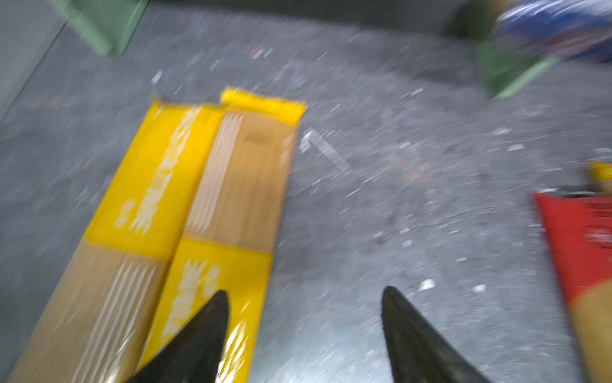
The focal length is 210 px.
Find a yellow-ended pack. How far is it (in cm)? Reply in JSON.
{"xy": [224, 253], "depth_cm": 18.5}
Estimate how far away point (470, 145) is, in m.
0.257
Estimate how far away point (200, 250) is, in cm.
18.4
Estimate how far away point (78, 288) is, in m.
0.169
